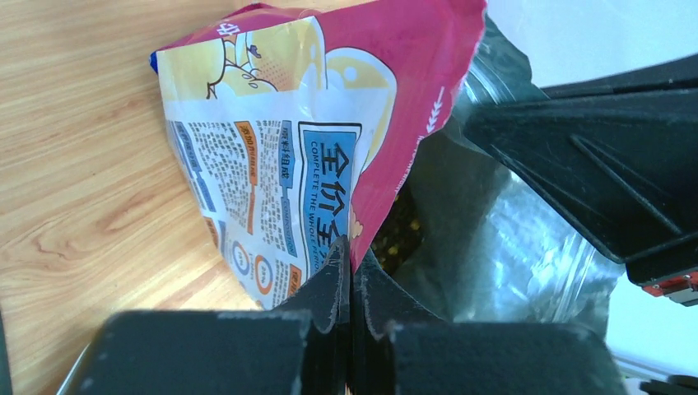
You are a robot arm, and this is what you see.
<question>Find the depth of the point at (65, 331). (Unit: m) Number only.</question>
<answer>0.284</answer>
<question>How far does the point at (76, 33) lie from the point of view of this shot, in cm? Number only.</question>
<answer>27.5</answer>
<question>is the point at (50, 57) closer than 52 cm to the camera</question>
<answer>yes</answer>
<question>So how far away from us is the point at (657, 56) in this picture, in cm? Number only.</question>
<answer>46.9</answer>
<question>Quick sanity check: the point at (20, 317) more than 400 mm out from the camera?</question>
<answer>no</answer>
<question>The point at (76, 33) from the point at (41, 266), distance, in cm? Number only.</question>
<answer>18.3</answer>
